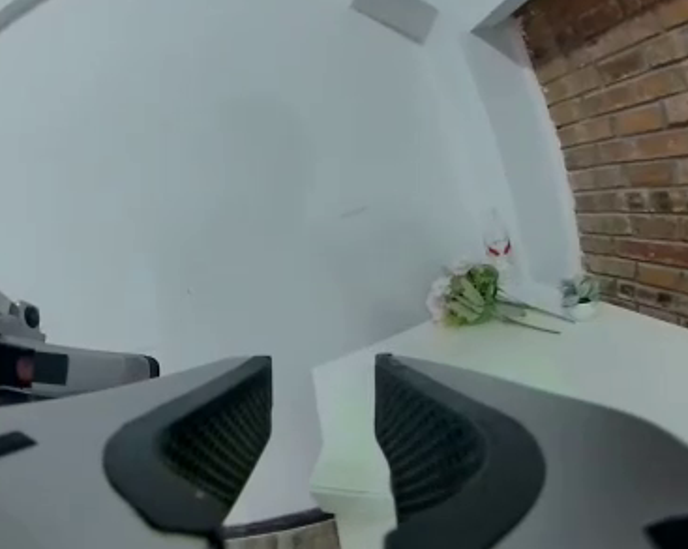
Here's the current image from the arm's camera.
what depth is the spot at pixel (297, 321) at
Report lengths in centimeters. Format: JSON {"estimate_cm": 77.3}
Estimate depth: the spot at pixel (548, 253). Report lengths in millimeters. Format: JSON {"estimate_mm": 724}
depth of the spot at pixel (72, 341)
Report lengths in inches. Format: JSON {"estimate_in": 25.8}
